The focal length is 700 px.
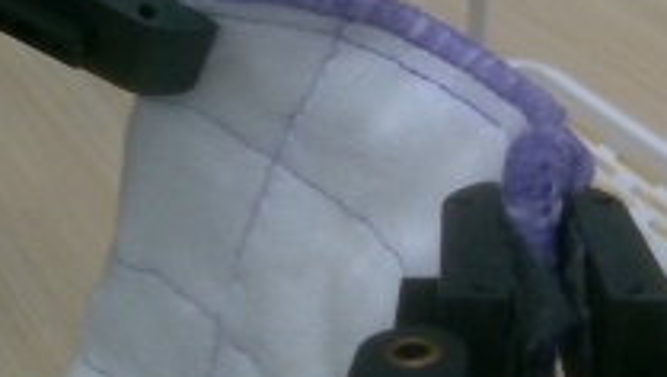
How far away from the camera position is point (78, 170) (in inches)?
13.18

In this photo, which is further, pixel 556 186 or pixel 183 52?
pixel 183 52

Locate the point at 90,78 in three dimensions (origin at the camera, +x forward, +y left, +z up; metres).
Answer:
(0.374, 0.118, 0.055)

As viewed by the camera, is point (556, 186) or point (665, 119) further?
point (665, 119)

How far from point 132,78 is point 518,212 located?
0.253 feet

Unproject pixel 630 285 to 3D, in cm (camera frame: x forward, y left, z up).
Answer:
(7.1, -3.2, -1.1)

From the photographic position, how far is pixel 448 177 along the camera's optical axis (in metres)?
0.108

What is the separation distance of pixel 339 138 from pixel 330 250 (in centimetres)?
2.0

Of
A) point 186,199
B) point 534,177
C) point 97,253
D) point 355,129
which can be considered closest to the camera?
point 534,177

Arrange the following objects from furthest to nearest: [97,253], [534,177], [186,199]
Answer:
1. [97,253]
2. [186,199]
3. [534,177]

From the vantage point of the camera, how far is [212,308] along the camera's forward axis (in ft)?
0.488

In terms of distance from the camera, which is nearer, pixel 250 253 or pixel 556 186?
pixel 556 186

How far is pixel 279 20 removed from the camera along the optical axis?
11.8cm

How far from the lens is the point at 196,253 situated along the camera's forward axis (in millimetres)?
146

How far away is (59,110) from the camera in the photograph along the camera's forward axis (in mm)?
361

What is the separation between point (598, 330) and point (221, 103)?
81mm

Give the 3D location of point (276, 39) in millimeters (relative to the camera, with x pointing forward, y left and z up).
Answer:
(120, 9, 25)

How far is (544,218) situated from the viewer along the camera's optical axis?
9.3cm

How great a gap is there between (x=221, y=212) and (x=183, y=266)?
19 millimetres

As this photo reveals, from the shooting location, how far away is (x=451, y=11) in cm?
37.9

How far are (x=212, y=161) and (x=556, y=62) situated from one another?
258 mm

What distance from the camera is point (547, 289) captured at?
0.278 ft

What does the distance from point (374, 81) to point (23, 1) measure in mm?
61
